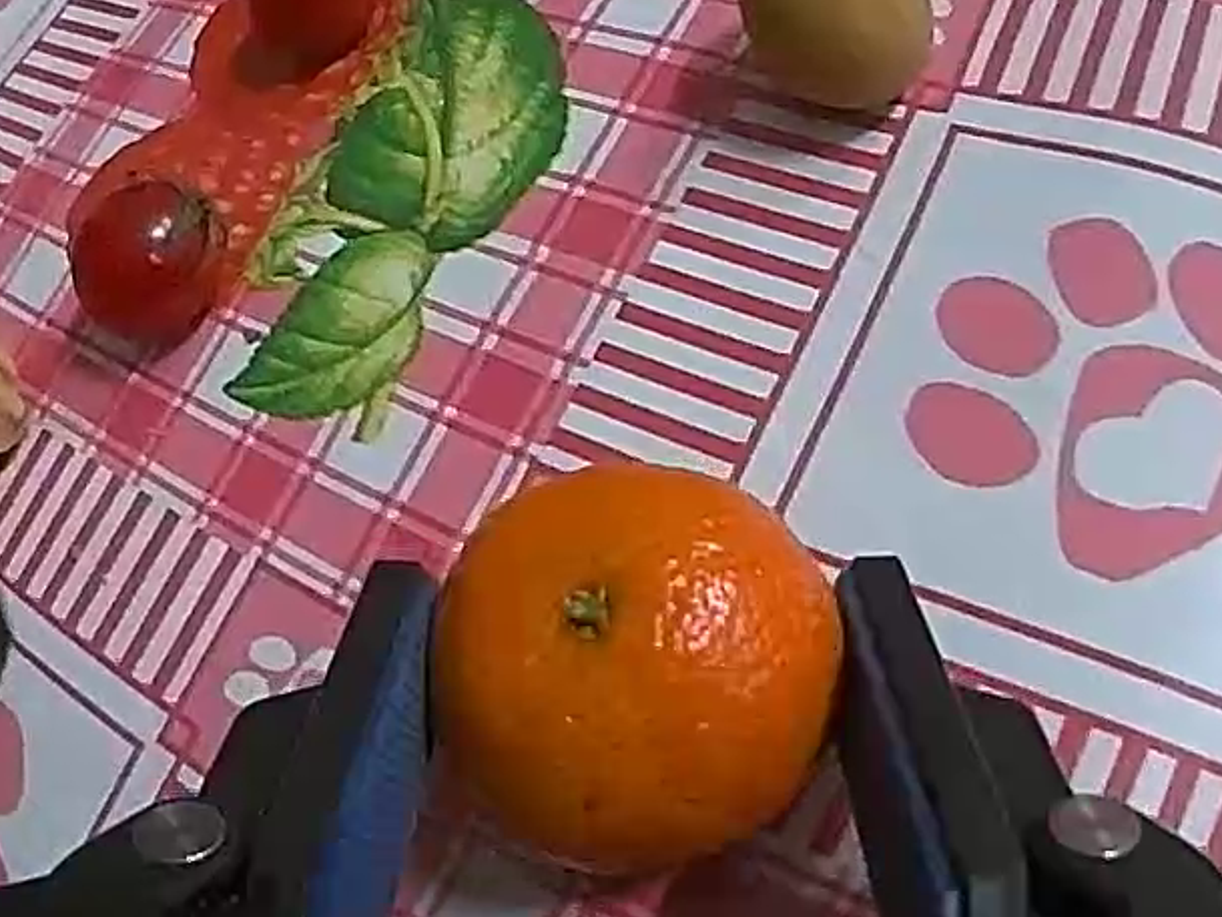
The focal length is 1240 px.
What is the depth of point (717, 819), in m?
0.100
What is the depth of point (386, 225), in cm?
18.1
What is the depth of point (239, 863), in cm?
7.4
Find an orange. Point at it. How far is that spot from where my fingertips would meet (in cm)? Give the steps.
Where the fingertips would meet: pixel (638, 628), depth ≈ 12.9 cm
Orange: pixel (633, 669), depth ≈ 9.7 cm
Ahead = object depth − fingertip depth = 9.7 − 12.9 = -3.2 cm
Right of the fingertips ≈ -0.1 cm
Down from the fingertips ≈ -0.5 cm
Distance = √(ahead² + right² + down²) = √((-3.2)² + (-0.1)² + (-0.5)²) = 3.2 cm
